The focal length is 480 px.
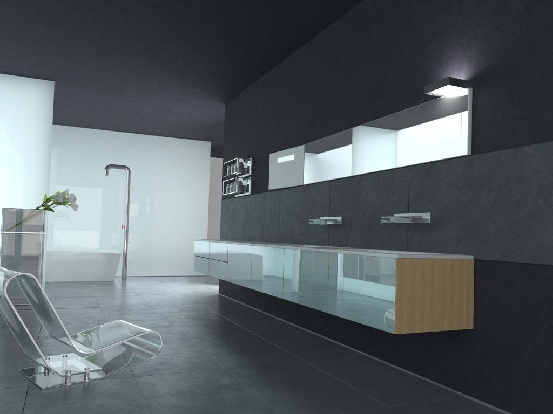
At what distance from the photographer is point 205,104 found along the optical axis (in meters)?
9.62

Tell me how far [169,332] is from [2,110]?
517 cm

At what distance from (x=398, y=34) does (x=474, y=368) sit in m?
3.10

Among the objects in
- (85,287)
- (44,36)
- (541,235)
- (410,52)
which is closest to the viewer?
(541,235)

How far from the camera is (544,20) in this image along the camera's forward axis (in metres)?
3.22

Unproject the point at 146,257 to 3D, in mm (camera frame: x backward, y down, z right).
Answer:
(-12686, 1075, -3441)

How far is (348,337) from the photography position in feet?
17.1

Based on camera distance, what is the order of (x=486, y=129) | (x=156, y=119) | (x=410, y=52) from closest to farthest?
(x=486, y=129) → (x=410, y=52) → (x=156, y=119)

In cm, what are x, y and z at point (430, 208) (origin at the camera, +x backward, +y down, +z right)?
(-411, -8, 132)

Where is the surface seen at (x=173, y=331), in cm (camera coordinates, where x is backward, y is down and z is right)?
(-577, 137, -124)

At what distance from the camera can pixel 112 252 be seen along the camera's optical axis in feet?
37.4

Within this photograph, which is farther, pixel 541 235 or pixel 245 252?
pixel 245 252

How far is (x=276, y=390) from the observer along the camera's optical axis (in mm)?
3680

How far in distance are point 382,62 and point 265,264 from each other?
2512mm

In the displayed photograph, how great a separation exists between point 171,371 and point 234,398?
34.1 inches

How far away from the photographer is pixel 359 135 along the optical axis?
16.8 feet

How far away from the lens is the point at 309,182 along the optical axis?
610 centimetres

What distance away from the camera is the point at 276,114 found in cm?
726

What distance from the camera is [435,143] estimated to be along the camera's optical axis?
4056mm

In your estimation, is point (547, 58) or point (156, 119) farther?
point (156, 119)

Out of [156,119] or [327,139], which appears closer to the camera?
[327,139]

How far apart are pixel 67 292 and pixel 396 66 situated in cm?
731

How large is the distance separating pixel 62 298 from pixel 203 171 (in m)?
6.02
